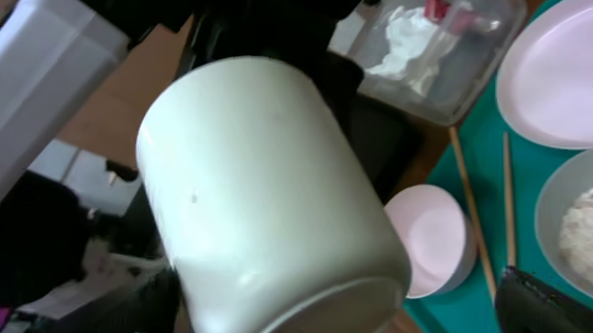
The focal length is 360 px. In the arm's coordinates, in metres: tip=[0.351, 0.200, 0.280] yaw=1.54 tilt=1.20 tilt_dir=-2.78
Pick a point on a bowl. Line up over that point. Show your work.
Bowl: pixel (428, 219)
Going straight down, the gripper lands at: (334, 284)
Error right in the picture: about -0.124 m (measured parallel to the ground, though from here the point appears right of the landing spot)
Error up in the picture: about 0.147 m
Picture right, in the arm's axes = (cos(yaw), sin(yaw)) = (cos(1.54), sin(1.54)) = (0.031, 1.000)
Picture up, in the arm's axes = (-sin(yaw), cos(yaw)) = (-1.000, 0.031)
Move = error right * picture right + error up * picture up = -0.124 * (0.031, 1.000) + 0.147 * (-1.000, 0.031) = (-0.151, -0.119) m
New position = tip + move = (0.351, 0.200) + (-0.151, -0.119) = (0.200, 0.081) m
Length of the move = sqrt((-0.151)^2 + (-0.119)^2) = 0.192 m
Lined up before the move (within 0.02 m)? 0.192 >= 0.02, so no
